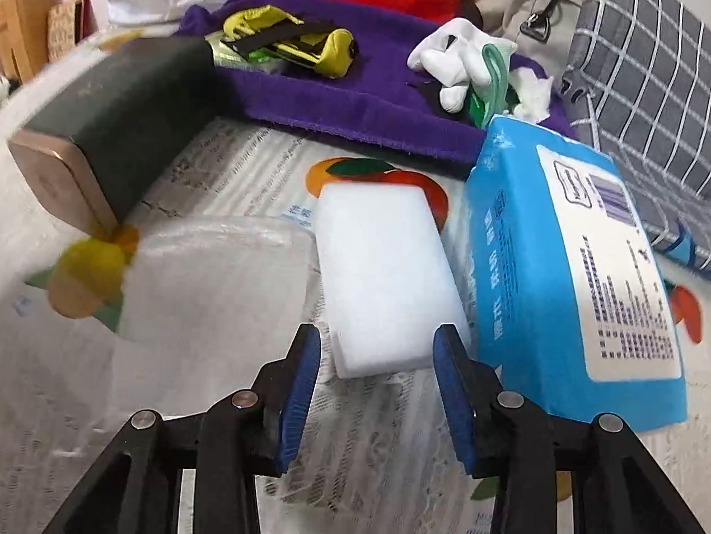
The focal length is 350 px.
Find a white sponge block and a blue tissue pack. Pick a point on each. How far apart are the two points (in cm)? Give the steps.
White sponge block: at (389, 288), depth ≈ 13.2 cm
Blue tissue pack: at (575, 326), depth ≈ 9.8 cm
Difference in the image plane ≈ 6.2 cm
Depth difference = 13.2 − 9.8 = 3.4 cm
Total distance = √(difference in the image plane² + depth difference²) = √(6.2² + 3.4²) = 7.1 cm
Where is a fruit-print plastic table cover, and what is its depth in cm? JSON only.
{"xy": [376, 506], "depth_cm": 10.3}
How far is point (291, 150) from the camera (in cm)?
20.3
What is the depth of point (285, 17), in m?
0.26
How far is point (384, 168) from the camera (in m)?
0.21
